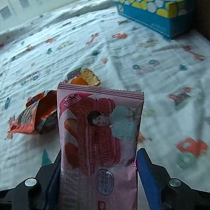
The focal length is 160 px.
(1) Report the depth value at the printed bedsheet near column 179, row 73.
Solution: 24.0 centimetres
(2) What depth does the camera see the orange peel near column 87, row 77 at?
Solution: 25.1 centimetres
(3) Along the viewing direction, how far away is the blue tissue box near column 156, row 10?
Solution: 27.2 centimetres
(4) Work out how far the point at column 26, row 40 is from the camera's viewpoint.
Solution: 46.5 centimetres
(5) How much distance separates the camera from the orange wrapper near column 35, row 114?
Solution: 20.7 centimetres
(6) Is the pink snack wrapper near column 99, row 150 or is the point at column 182, row 116 the farther one from the camera?
Solution: The point at column 182, row 116
(7) Guess how far the point at column 191, row 132 is from the lens.
Solution: 17.4 centimetres
